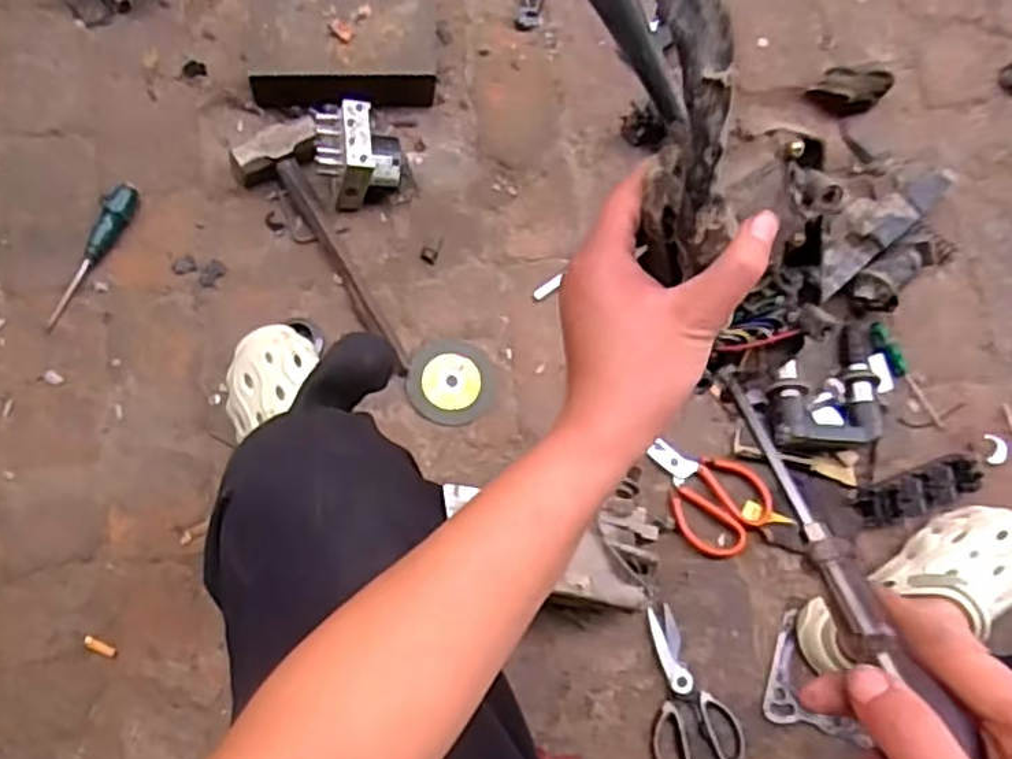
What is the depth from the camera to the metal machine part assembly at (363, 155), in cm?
92.5
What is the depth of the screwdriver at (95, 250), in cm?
91.8
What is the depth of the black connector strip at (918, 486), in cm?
88.2
